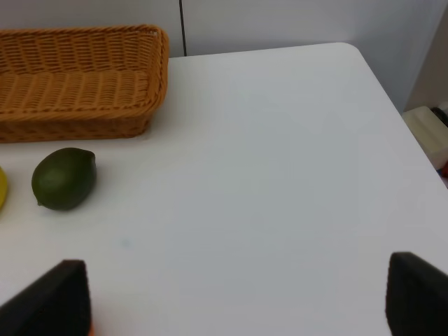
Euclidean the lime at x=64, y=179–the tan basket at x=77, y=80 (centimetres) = 24.5
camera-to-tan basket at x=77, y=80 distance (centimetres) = 63.6
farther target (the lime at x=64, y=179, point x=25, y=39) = point x=25, y=39
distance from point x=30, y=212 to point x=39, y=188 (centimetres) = 4.8
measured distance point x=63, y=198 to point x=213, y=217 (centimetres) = 16.0
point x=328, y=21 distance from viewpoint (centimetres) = 67.8
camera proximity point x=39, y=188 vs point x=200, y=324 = point x=200, y=324
